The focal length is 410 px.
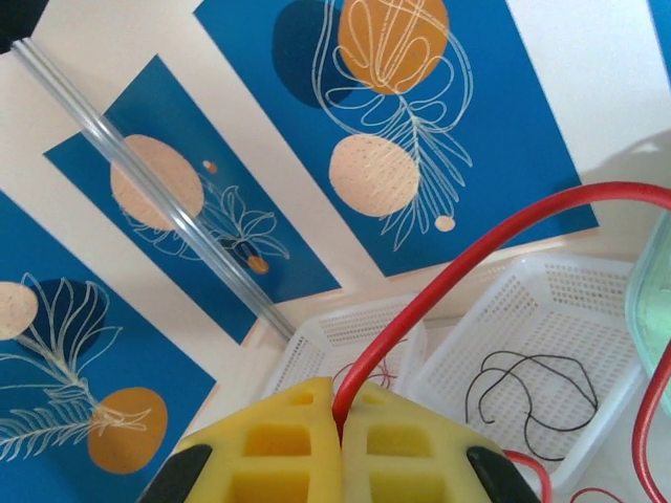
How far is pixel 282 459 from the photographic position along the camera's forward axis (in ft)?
0.200

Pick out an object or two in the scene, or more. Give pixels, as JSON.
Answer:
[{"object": "red cable", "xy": [609, 192]}]

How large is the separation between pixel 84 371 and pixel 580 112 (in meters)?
0.952

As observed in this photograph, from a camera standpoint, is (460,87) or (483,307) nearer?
(460,87)

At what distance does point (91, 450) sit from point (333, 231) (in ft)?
2.068

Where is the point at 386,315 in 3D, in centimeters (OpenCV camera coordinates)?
(11.5, 14.0, 89.6)

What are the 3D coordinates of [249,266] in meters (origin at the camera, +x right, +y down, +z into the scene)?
(-0.220, 0.039, 1.074)

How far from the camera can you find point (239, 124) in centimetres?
78.0

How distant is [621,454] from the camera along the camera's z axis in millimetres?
511

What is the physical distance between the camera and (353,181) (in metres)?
0.770

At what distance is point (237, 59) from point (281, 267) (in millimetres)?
496

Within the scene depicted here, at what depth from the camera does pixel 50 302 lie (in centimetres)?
78.1

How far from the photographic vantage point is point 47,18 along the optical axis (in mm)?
786

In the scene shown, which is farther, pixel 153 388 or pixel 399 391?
pixel 153 388

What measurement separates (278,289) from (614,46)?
84.8 centimetres

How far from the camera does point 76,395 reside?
775 millimetres

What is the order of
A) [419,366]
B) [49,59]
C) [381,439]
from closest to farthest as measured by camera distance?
[381,439] < [419,366] < [49,59]

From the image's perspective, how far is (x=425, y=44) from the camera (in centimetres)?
56.9
